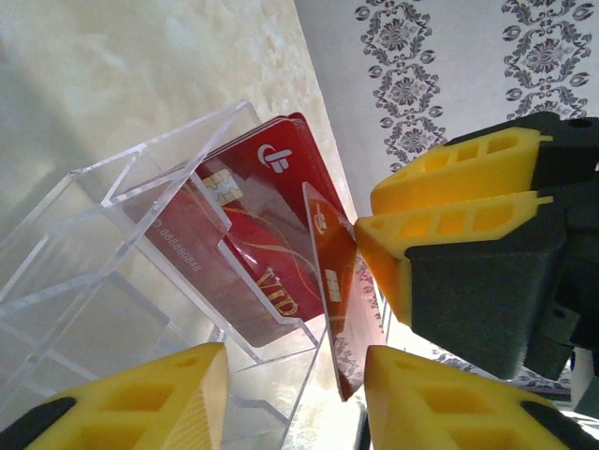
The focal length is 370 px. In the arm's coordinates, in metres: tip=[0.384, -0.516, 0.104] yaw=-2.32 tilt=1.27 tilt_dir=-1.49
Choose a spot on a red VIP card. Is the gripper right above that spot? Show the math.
Red VIP card: at (346, 283)
Where the gripper would land: (88, 358)
Gap right in the image ≈ 0.029 m
Gap up in the image ≈ 0.025 m
Image right, in the arm's axes = (cos(yaw), sin(yaw)) = (cos(-2.32), sin(-2.32)) = (-0.681, -0.732)
Image up, in the arm's axes = (-sin(yaw), cos(yaw)) = (0.732, -0.681)
Move = gap right × image right + gap up × image up = 0.029 × (-0.681, -0.732) + 0.025 × (0.732, -0.681) = (-0.001, -0.038) m
Goal = tip + move = (0.384, -0.516) + (-0.001, -0.038) = (0.383, -0.554) m
Length of the move = √((-0.001)² + (-0.038)²) = 0.038 m
Lined up (within 0.02 m)? 0.038 ≥ 0.02, so no
